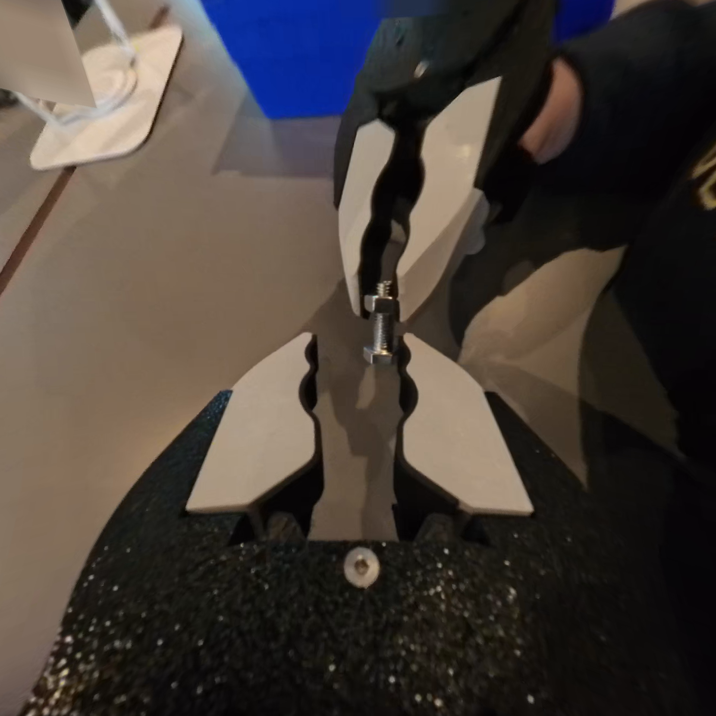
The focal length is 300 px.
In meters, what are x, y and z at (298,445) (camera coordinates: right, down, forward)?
(-0.015, 0.022, 0.075)

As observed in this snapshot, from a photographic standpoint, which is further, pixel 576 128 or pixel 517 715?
pixel 576 128

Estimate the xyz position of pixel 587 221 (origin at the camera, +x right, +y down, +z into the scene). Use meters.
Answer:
(0.163, -0.097, 0.214)

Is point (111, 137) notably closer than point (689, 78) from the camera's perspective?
No

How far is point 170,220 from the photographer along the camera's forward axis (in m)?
0.293

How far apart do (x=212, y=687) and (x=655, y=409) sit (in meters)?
0.228

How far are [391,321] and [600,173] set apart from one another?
0.606 ft

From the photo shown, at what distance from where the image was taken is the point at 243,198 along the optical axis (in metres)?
0.285

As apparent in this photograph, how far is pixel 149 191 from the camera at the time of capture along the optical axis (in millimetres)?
313

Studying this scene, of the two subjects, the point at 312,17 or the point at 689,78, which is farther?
the point at 312,17

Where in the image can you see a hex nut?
(381, 306)

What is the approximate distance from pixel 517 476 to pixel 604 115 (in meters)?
0.217

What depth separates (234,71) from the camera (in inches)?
13.98

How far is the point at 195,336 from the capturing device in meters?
0.244

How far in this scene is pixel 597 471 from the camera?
0.165 m

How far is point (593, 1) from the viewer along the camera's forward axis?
0.201m

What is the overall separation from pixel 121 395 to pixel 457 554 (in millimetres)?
277

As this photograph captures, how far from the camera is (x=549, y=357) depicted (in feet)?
0.619

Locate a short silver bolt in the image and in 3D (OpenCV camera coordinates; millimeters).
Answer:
(381, 335), at (11, -10, 138)
